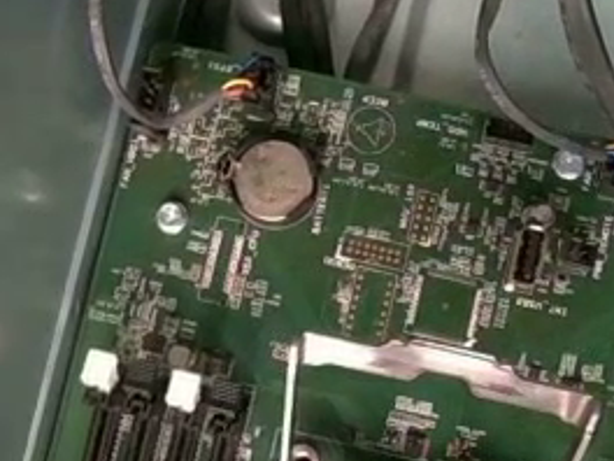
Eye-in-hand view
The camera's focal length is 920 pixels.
- Tell me how far into the scene the cpu cover seen at (450, 366) sits, measured from the camera. Give it in metres. Round it.
- 0.22 m
- Tell me how far into the scene pixel (105, 150) sits, measured from the camera. Give it in metres. Round it.
- 0.24 m
- Tell me how far into the scene pixel (50, 24) sits, measured from the camera. Give it in metres. Round it.
- 0.20 m
- Tell me how far into the scene pixel (394, 59) sits, measured from the camera. Give it in metres. Round it.
- 0.25 m
- Tell me how far into the scene pixel (340, 310) sits, measured from the camera. Give it in metres. Round it.
- 0.23 m
